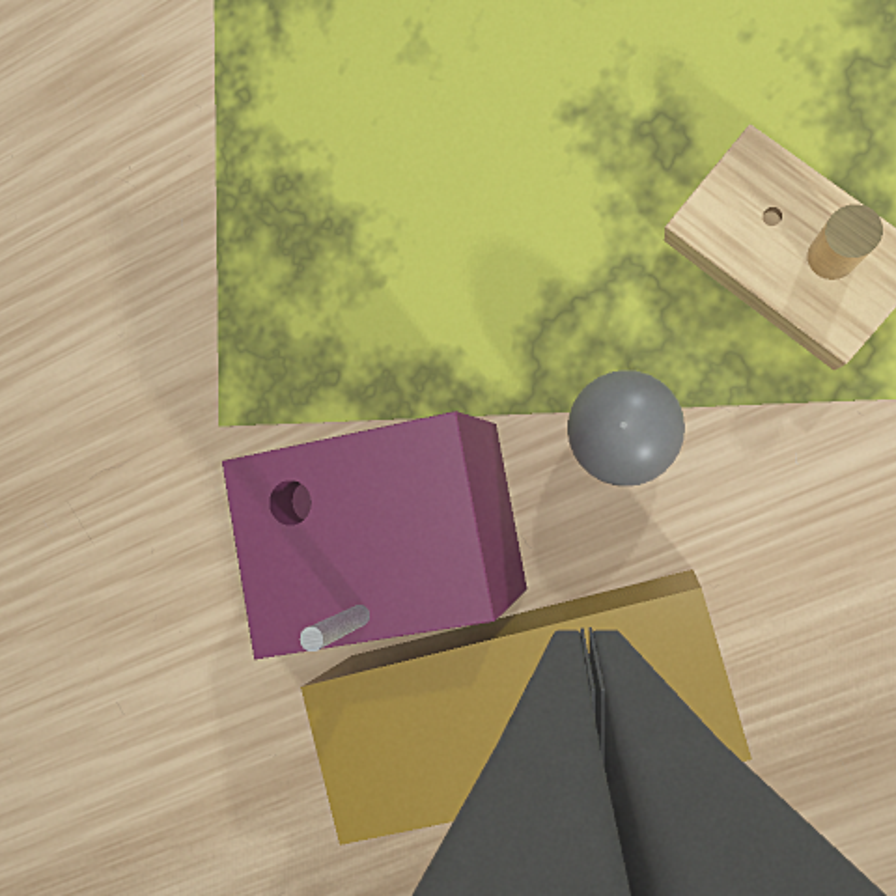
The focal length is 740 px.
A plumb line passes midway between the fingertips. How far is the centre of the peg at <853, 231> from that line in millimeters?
136 millimetres
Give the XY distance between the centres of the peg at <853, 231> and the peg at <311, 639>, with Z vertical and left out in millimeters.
202 millimetres
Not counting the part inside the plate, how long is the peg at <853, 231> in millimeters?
28 millimetres
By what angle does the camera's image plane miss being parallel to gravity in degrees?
75°
